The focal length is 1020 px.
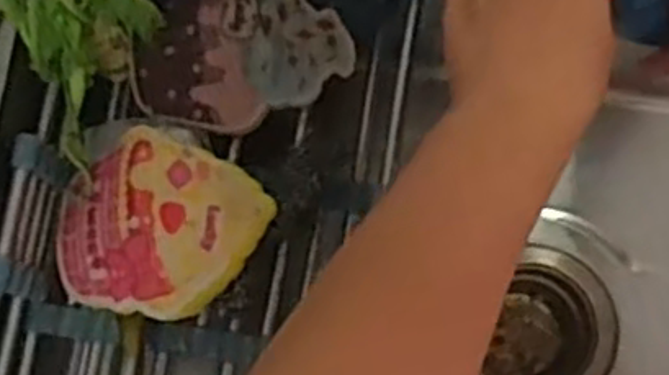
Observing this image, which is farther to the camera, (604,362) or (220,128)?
(604,362)

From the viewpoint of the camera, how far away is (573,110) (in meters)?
0.42

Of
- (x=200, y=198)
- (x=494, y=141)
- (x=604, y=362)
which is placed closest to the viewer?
(x=494, y=141)

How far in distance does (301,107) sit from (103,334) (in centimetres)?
16.4

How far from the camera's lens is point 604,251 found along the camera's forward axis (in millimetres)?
675

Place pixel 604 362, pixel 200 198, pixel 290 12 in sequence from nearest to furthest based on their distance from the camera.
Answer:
pixel 200 198
pixel 290 12
pixel 604 362

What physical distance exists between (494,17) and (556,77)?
0.04 m

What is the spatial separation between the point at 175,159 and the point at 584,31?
0.681 ft

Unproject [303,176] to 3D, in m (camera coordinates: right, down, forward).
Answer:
(-0.016, -0.006, 0.528)

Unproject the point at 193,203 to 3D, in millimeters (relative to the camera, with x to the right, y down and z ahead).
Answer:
(-70, 8, 506)

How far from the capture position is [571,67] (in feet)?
1.42

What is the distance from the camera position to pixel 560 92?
0.42 m

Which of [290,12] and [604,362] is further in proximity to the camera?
[604,362]

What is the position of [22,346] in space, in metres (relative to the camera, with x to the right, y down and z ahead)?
(-0.165, 0.084, 0.541)

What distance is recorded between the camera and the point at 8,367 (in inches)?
20.77

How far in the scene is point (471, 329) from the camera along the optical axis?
357mm

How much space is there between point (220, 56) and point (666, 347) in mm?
359

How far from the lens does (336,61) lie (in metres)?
0.56

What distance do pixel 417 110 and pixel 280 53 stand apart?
0.08 metres

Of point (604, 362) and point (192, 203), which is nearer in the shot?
point (192, 203)

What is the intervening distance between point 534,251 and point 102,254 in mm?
300

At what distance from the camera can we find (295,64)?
21.93 inches

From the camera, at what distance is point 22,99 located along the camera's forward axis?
515mm
